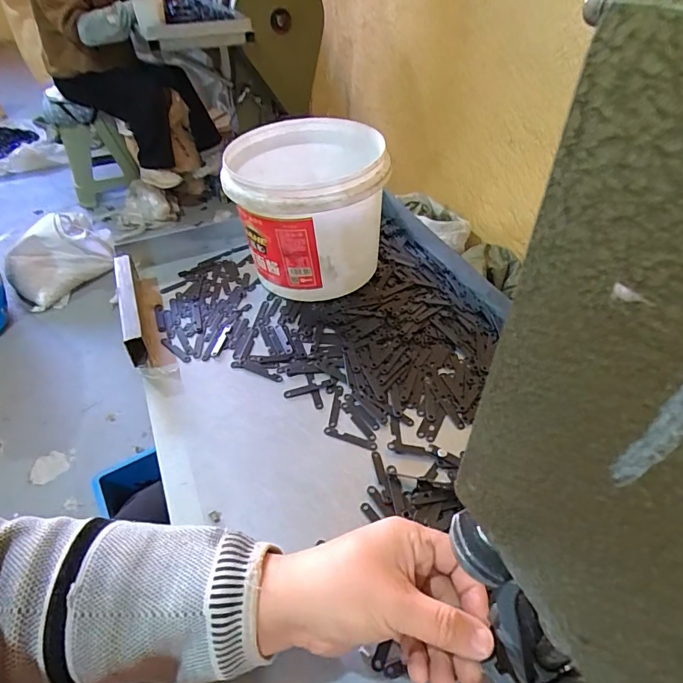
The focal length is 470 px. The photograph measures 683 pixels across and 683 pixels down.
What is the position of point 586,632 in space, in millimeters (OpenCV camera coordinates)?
(53, 63, 101)

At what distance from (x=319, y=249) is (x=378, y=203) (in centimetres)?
8.4

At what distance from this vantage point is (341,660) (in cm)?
30.9

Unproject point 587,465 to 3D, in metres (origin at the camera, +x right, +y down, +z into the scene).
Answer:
(0.045, 0.023, 0.085)

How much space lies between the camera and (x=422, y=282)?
1.948 feet

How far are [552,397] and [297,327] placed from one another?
468 mm

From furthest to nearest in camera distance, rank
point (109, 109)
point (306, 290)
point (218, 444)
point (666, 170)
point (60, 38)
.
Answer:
point (109, 109), point (60, 38), point (306, 290), point (218, 444), point (666, 170)

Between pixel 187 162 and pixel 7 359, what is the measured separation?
130.7 cm

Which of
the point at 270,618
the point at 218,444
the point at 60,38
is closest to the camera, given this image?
the point at 270,618

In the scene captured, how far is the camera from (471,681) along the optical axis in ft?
0.81

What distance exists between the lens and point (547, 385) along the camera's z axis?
0.09 metres

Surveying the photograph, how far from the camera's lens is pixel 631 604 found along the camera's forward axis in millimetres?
85

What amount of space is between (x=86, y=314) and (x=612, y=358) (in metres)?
2.04

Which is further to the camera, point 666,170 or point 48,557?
point 48,557

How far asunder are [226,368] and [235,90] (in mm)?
2156

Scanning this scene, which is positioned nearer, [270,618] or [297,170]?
[270,618]

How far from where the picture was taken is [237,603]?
0.848 feet

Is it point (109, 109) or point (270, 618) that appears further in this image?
point (109, 109)

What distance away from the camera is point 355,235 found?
520 mm

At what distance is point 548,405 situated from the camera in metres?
0.09

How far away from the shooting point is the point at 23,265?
181.9 centimetres

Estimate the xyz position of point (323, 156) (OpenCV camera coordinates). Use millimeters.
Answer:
(-23, -240, 607)

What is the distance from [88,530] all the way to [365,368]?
286 millimetres
